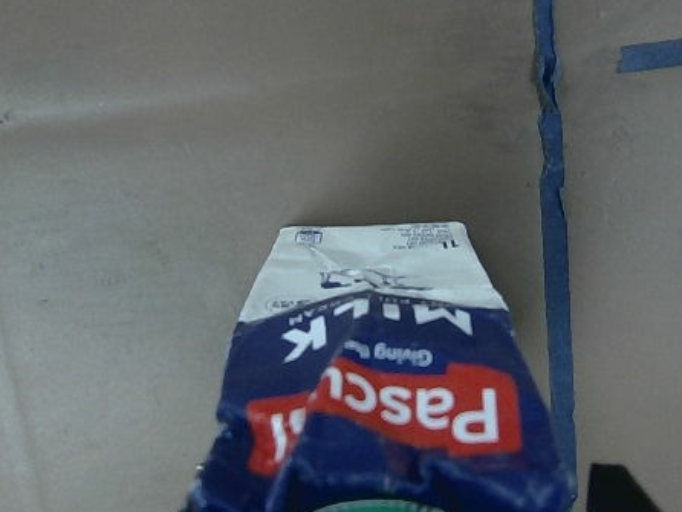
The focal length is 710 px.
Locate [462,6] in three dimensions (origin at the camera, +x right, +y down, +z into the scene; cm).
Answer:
(4.7, -9.5, 26.9)

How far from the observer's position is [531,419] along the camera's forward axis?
0.126m

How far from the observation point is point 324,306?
181 millimetres

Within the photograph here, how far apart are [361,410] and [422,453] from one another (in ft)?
0.045

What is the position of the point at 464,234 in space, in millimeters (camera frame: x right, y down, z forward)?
(47, -8, 271)

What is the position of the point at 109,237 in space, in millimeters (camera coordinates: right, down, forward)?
(-95, -8, 294)

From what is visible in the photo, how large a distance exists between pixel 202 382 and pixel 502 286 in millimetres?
134

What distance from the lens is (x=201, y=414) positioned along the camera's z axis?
0.312 m

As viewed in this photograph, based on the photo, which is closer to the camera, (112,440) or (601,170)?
(601,170)

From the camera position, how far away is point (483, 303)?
0.178 m

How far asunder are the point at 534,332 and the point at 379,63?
0.422ft

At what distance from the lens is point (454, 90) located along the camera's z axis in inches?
10.90

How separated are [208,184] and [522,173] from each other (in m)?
0.126

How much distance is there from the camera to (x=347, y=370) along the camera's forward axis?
138mm

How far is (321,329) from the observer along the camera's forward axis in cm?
16.5

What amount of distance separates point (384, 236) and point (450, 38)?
3.17 inches

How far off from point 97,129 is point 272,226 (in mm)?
79

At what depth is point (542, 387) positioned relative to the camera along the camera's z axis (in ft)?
1.004

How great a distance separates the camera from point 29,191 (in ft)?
0.951

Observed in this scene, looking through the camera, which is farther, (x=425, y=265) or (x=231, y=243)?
(x=231, y=243)

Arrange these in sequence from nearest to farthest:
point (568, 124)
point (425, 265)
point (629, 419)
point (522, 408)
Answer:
point (522, 408)
point (425, 265)
point (568, 124)
point (629, 419)

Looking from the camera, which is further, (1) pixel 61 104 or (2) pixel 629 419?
(2) pixel 629 419

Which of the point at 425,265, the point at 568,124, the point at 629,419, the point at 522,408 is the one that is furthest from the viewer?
the point at 629,419
